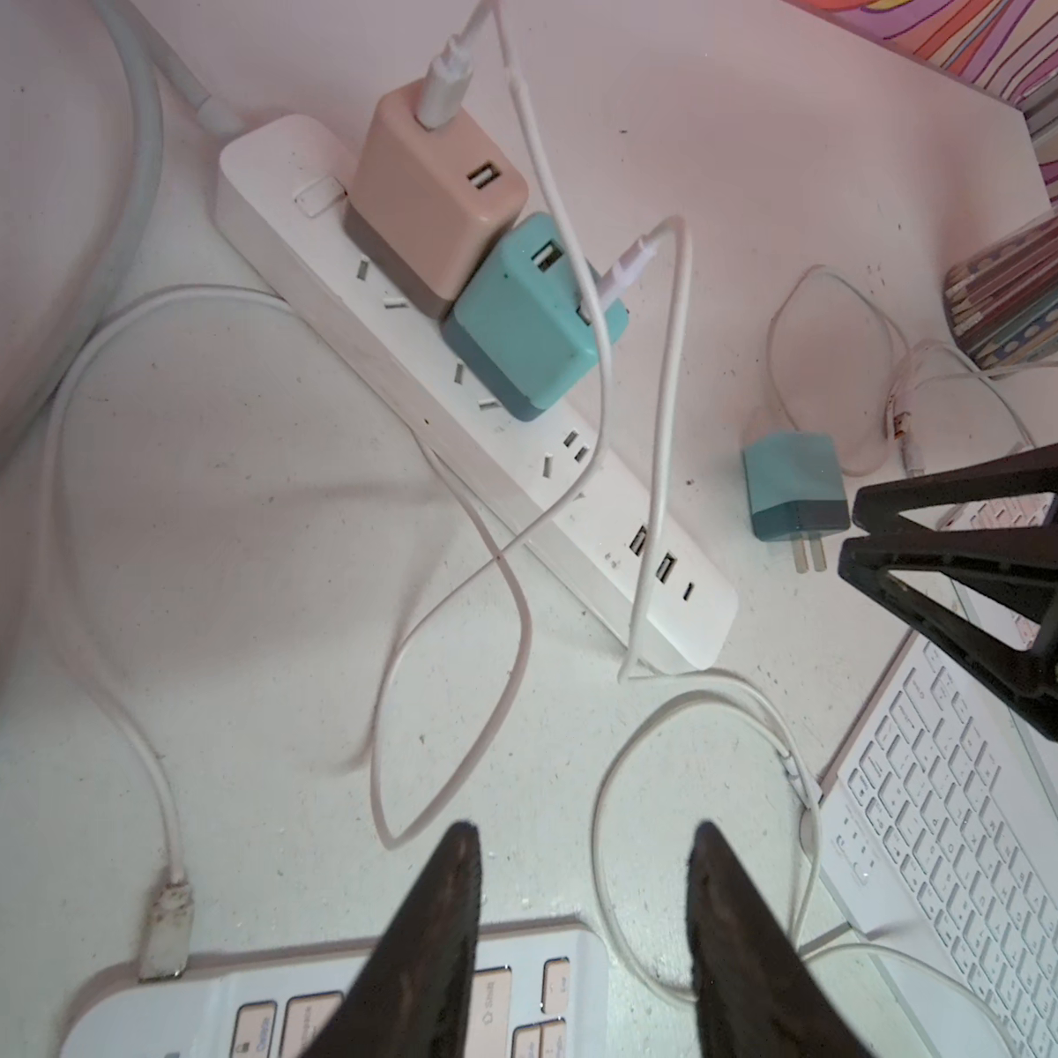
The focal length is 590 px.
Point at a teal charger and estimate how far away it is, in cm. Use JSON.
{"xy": [532, 320], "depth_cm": 16.8}
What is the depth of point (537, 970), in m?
0.194
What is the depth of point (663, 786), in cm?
23.2
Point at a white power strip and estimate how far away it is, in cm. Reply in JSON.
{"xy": [478, 430], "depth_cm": 19.7}
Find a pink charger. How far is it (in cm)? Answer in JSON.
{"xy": [434, 201], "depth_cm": 16.2}
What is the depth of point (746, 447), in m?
0.286
